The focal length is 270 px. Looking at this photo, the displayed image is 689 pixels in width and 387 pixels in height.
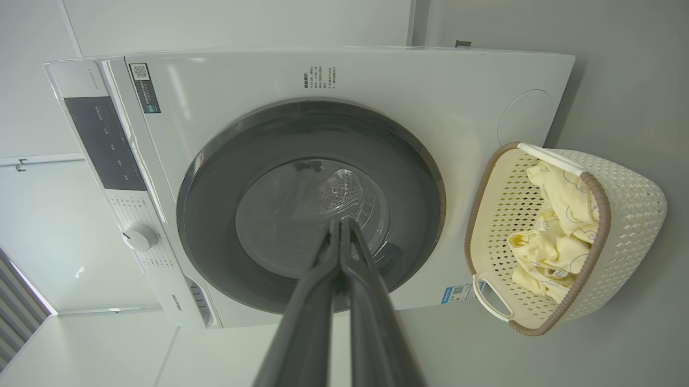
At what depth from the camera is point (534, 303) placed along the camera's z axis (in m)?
0.457

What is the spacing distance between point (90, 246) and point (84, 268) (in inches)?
6.47

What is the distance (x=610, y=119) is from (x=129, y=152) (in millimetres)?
733

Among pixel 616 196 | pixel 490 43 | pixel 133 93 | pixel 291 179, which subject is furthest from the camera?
pixel 490 43

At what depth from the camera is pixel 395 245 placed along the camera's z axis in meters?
0.529

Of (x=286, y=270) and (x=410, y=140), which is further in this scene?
(x=286, y=270)

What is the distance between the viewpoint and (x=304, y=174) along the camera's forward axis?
504 mm

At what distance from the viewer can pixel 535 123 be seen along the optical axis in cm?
45.7

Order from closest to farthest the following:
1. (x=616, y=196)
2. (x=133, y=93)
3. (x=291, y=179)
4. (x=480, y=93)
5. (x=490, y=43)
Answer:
1. (x=616, y=196)
2. (x=133, y=93)
3. (x=480, y=93)
4. (x=291, y=179)
5. (x=490, y=43)

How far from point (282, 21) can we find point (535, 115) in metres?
0.796

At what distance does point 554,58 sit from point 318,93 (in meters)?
0.375

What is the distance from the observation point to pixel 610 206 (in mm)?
291

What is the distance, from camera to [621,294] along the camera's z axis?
388mm

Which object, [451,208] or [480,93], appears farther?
[451,208]

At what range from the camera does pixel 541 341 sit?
54.2cm

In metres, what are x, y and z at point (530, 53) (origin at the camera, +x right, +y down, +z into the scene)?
(0.288, -0.214, 0.399)

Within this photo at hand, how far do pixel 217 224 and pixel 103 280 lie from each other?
4.575 feet

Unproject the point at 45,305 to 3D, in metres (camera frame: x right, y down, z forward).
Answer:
(-1.623, 0.616, 1.372)

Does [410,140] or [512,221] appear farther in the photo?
[512,221]

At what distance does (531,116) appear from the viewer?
0.449 meters

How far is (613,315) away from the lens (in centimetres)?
40.1

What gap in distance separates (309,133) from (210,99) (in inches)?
5.66

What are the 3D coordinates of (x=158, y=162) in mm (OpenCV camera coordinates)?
(-279, -45, 400)
